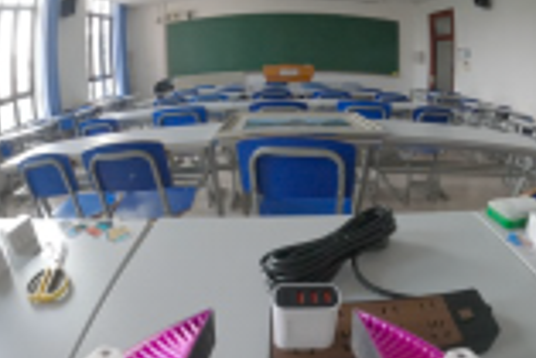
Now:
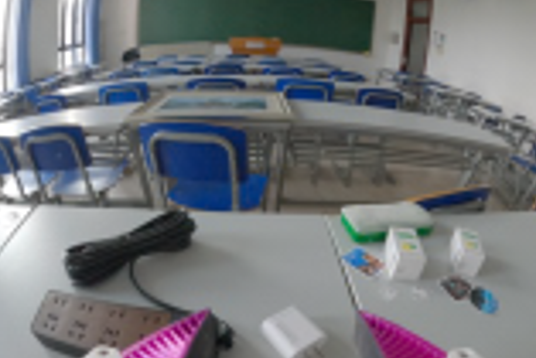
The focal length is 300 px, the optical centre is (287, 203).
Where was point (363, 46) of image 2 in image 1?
[391, 67]
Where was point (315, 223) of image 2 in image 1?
[470, 217]
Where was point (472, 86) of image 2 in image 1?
[502, 100]
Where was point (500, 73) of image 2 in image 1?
[526, 82]
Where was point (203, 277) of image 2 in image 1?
[419, 268]
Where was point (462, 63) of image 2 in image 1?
[490, 76]
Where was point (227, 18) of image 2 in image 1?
[256, 47]
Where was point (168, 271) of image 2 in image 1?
[384, 266]
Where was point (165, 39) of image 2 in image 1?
[196, 70]
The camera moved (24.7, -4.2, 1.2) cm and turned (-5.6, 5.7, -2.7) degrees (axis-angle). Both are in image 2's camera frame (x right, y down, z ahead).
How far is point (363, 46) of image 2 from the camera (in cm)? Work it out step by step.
Match in image 1: (391, 67)
Lens distortion: too large to triangulate
Depth by eye ≈ 648.5 cm
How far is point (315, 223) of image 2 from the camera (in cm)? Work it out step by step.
Match in image 1: (470, 217)
Lens distortion: too large to triangulate
Depth by eye ≈ 51.3 cm
